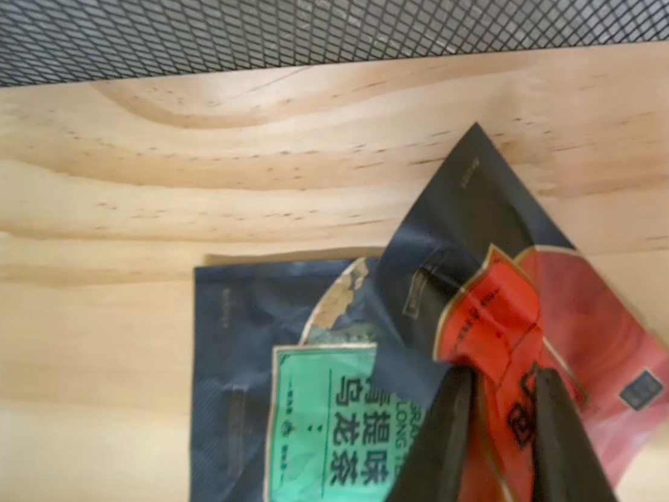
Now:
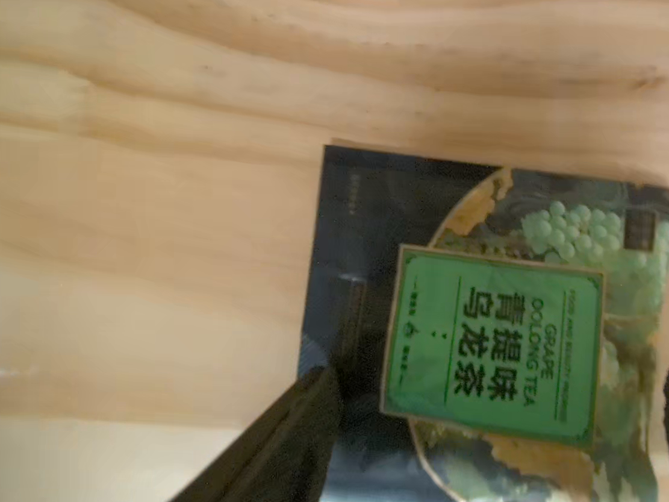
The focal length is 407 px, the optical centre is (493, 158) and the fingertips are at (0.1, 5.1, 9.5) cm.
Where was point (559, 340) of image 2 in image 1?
[424, 414]
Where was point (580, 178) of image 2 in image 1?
[428, 257]
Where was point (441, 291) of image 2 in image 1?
[314, 385]
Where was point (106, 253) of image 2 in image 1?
[27, 383]
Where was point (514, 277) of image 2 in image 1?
[379, 359]
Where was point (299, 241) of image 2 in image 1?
[184, 360]
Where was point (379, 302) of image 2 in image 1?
[258, 406]
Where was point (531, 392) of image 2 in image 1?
[401, 470]
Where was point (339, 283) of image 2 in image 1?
[221, 394]
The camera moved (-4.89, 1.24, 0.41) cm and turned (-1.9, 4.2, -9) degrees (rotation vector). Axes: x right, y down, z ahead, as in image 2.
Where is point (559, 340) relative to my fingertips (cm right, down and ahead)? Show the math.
In image 1: (424, 414)
Lens distortion: small
With the camera's turn undone = (424, 414) rotated by (1.9, -4.2, 9) degrees = (356, 384)
Disparity in x = 356 − 559 = -203 px
Pixels from centre = 356 − 493 = -137 px
Depth = (focal length × move right − pixels from centre × move ahead) ÷ disparity = (407 × (-4.89) − (-137) × 0.41) ÷ (-203) = (-1990.23 − (-56.17)) ÷ (-203) = -1934.06 ÷ (-203) = 9.5 cm
Right of the camera ≈ 1.6 cm
Down from the camera ≈ 4.0 cm
From the fingertips = (right, down, depth) − fingertips = (1.6, 4.0, 9.5) − (0.1, 5.1, 9.5) = (1.5, -1.1, 0.0) cm
Would closing now pinch that exact spot? yes
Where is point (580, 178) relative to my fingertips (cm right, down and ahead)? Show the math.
In image 1: (428, 257)
Lens distortion: small
With the camera's turn undone = (428, 257) rotated by (1.9, -4.2, 9) degrees = (384, 231)
Disparity in x = 384 − 580 = -196 px
Pixels from centre = 384 − 493 = -109 px
Depth = (focal length × move right − pixels from centre × move ahead) ÷ disparity = (407 × (-4.89) − (-109) × 0.41) ÷ (-196) = (-1990.23 − (-44.69)) ÷ (-196) = -1945.54 ÷ (-196) = 9.9 cm
Right of the camera = (x − centre x) × depth ÷ focal length = (580 − 493) × 9.9 ÷ 407 = 2.1 cm
Down from the camera = (y − centre y) × depth ÷ focal length = (178 − 158) × 9.9 ÷ 407 = 0.5 cm
From the fingertips = (right, down, depth) − fingertips = (2.1, 0.5, 9.9) − (0.1, 5.1, 9.5) = (2.0, -4.6, 0.4) cm
Would closing now pinch that exact spot? no
